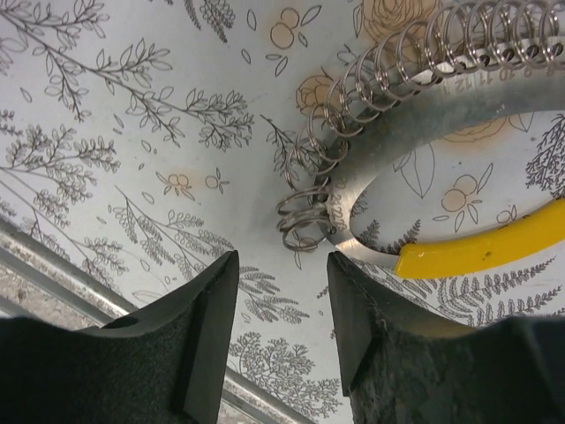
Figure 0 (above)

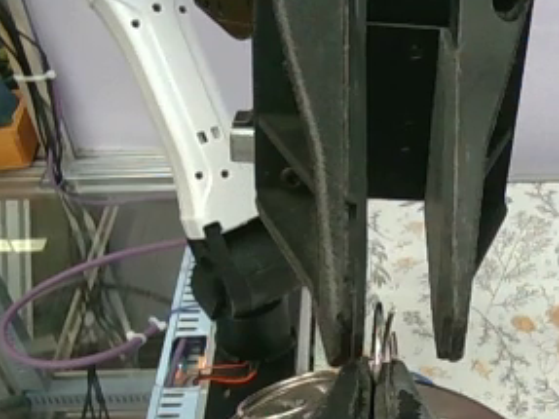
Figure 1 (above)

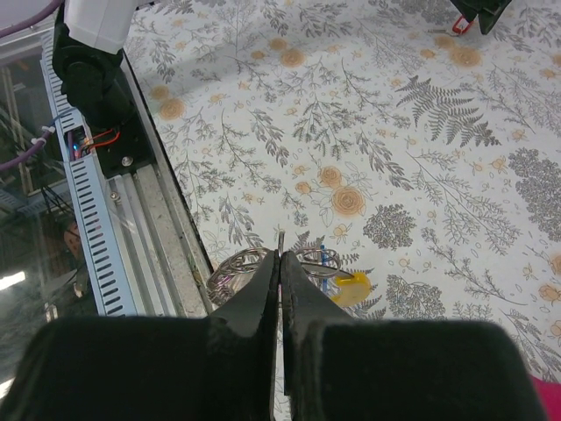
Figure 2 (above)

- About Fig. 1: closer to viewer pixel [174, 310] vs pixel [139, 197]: Pixel [174, 310]
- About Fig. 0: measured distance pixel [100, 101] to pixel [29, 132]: 1.4in
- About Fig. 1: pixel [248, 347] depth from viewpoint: 25.1in
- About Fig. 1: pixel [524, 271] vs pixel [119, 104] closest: Pixel [524, 271]
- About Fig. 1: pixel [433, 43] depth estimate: 7.5in
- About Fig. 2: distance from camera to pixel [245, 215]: 16.7in
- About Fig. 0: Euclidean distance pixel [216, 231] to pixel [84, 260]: 2.8in
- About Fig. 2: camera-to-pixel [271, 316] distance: 3.1in
